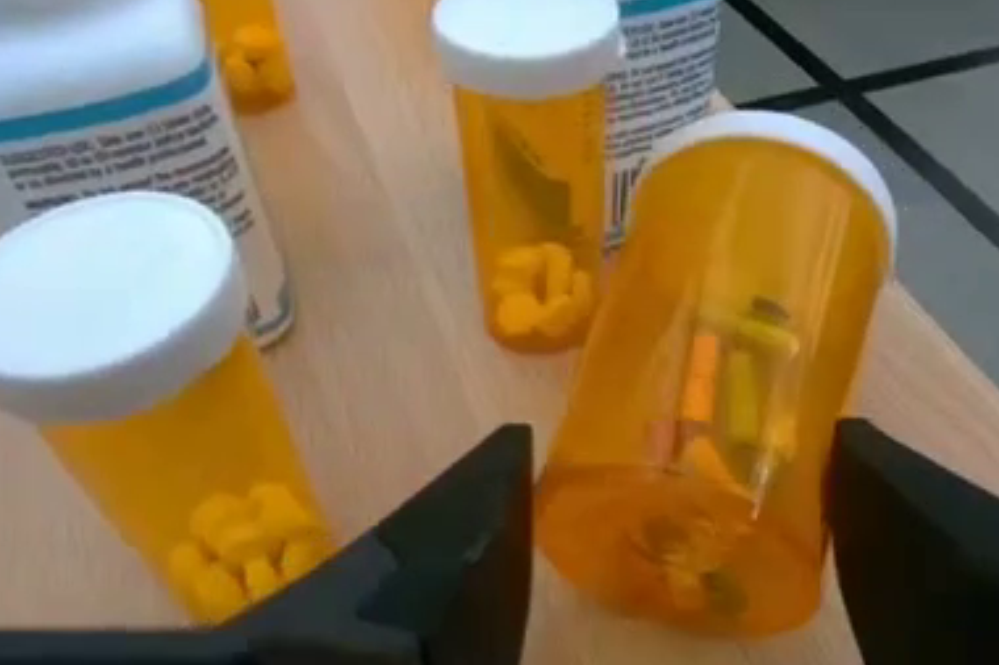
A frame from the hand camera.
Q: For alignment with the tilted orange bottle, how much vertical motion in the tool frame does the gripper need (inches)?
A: A correction of 0.6 inches up.
